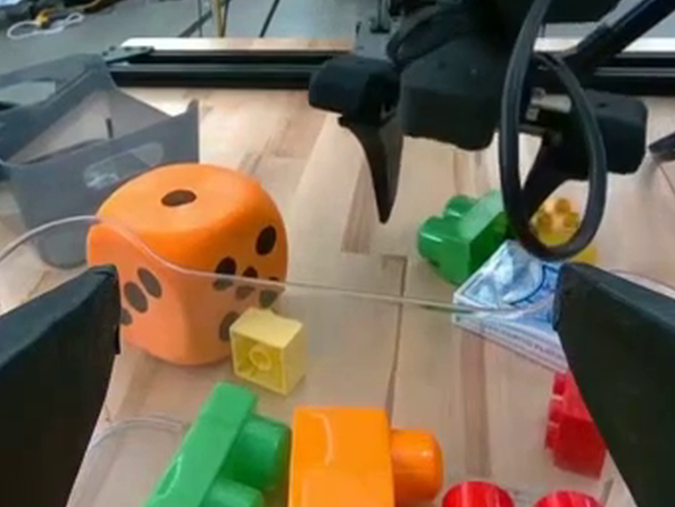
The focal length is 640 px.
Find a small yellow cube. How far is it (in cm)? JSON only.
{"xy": [262, 349], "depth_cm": 30.8}
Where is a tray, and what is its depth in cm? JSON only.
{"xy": [16, 181], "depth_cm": 39.4}
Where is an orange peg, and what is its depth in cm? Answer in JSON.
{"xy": [341, 460], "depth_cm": 23.7}
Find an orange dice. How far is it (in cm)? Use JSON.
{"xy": [183, 256], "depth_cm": 30.3}
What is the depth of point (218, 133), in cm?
59.0
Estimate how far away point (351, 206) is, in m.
0.466
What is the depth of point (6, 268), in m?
0.428
